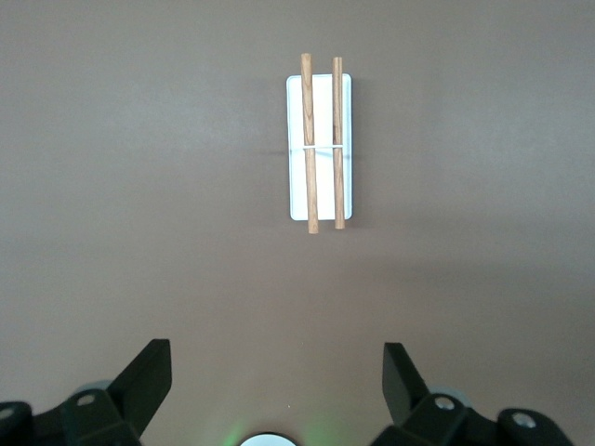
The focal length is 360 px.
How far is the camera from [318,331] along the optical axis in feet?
2.204

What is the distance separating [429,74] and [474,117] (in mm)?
104

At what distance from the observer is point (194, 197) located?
639mm

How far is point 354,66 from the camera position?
59.0 cm

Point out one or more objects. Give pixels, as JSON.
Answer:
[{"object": "rack", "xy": [323, 185]}]

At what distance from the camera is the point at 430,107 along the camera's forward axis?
0.596m

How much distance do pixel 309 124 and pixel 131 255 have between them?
0.415 metres

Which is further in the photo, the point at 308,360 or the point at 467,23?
the point at 308,360

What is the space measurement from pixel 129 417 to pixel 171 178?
1.839ft

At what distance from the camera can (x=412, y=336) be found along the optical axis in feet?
2.184

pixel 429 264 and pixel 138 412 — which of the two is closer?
pixel 138 412

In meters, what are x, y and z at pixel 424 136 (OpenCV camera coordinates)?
(0.208, -0.153, 0.604)

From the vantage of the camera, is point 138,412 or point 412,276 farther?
point 412,276

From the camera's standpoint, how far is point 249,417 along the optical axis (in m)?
0.709

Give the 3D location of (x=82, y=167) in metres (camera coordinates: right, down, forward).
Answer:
(-0.389, -0.106, 0.638)

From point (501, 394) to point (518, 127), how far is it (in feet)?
1.609

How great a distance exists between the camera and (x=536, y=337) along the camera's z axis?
2.150ft

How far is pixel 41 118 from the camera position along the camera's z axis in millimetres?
625
